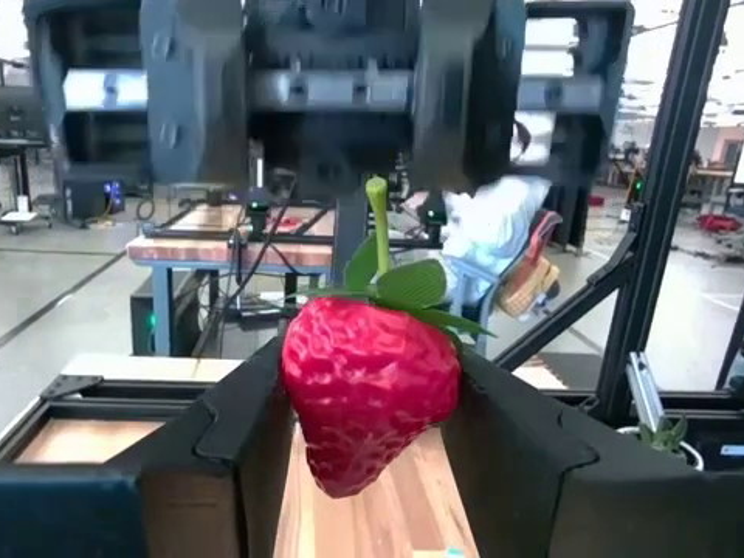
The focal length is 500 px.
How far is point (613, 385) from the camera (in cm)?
64.1
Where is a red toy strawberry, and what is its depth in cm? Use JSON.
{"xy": [371, 371], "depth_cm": 8.8}
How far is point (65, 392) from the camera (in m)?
0.65
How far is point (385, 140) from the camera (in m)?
0.17
